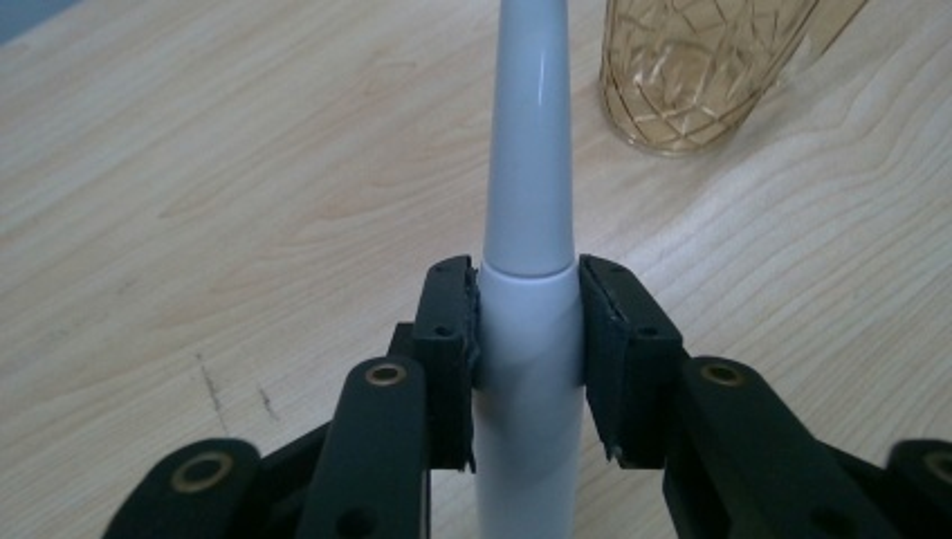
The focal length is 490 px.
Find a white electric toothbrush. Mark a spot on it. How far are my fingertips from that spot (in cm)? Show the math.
Where the fingertips would meet: pixel (517, 302), depth ≈ 11.4 cm
White electric toothbrush: pixel (526, 398), depth ≈ 9.4 cm
Forward = object depth - fingertip depth = 9.4 - 11.4 = -2.0 cm
Right of the fingertips ≈ 0.0 cm
Down from the fingertips ≈ 1.7 cm
Distance = sqrt(forward^2 + right^2 + down^2) = sqrt((-2.0)^2 + 0.0^2 + 1.7^2) = 2.6 cm
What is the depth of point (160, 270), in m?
0.24
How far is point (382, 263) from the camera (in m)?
0.23
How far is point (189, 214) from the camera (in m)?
0.25
